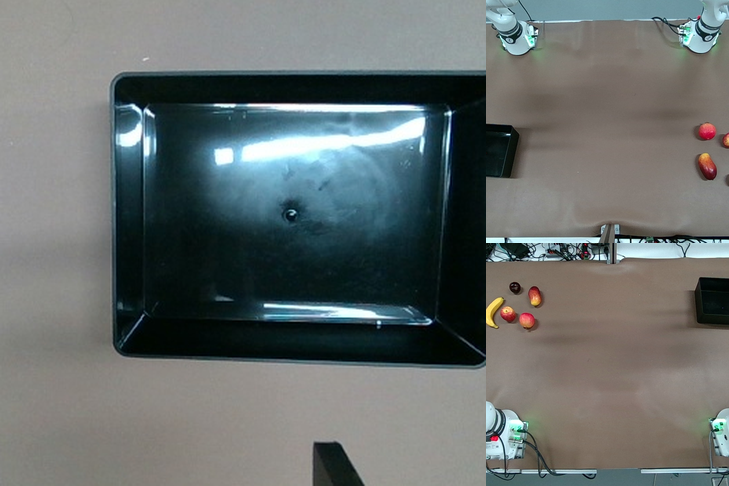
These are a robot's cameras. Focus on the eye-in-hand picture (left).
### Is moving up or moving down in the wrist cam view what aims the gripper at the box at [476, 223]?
Up

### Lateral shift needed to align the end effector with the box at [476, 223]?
271 millimeters to the right

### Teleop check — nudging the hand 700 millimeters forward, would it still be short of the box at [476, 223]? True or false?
False

